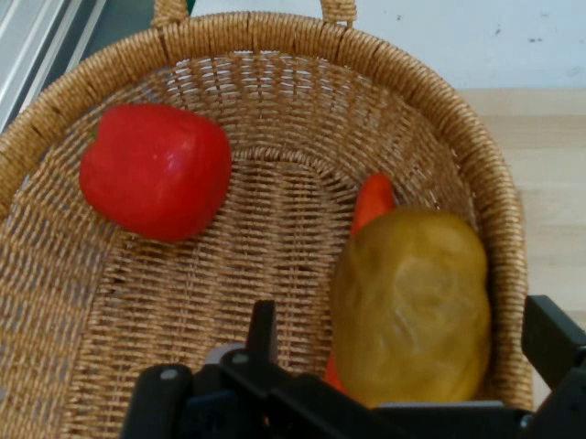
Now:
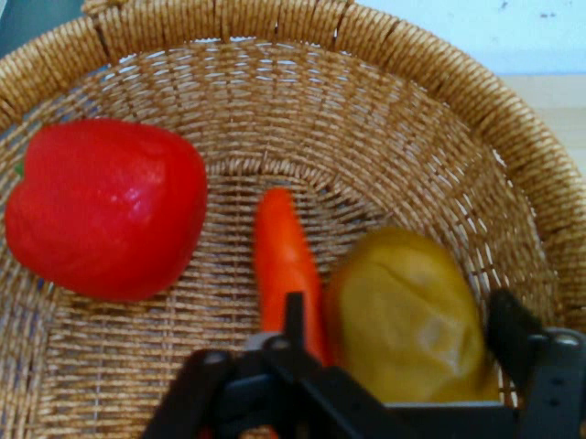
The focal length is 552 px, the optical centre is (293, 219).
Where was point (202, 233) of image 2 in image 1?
[227, 202]
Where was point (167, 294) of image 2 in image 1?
[194, 245]
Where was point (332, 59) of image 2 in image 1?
[337, 71]
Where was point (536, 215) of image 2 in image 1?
[475, 198]
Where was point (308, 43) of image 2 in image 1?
[318, 57]
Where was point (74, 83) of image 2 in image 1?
[142, 78]
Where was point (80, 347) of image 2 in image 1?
[125, 278]
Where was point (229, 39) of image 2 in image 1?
[259, 52]
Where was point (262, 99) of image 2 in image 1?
[284, 101]
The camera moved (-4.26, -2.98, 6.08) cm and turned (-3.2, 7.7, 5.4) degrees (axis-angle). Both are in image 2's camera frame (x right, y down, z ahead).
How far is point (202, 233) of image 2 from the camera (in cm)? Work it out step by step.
Match in image 1: (227, 202)
Lens distortion: small
Corrected for the turn = (227, 202) rotated by (3.2, -7.7, -5.4) degrees = (147, 180)
Parallax in x = 147 - 202 = -55 px
Pixels from centre = 147 - 293 = -146 px
Depth = (focal length * move right - pixels from centre * move ahead) / parallax = (552 * (-4.26) - (-146) * 6.08) / (-55) = (-2351.52 - (-887.68)) / (-55) = -1463.84 / (-55) = 26.6 cm
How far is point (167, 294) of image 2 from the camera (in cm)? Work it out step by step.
Match in image 1: (194, 245)
Lens distortion: small
Corrected for the turn = (194, 245) rotated by (3.2, -7.7, -5.4) degrees = (117, 228)
Parallax in y = 228 - 294 = -66 px
Pixels from centre = 228 - 219 = 9 px
Depth = (focal length * move down - pixels from centre * move ahead) / parallax = (552 * (-2.98) - 9 * 6.08) / (-66) = (-1644.96 - 54.72) / (-66) = -1699.68 / (-66) = 25.8 cm
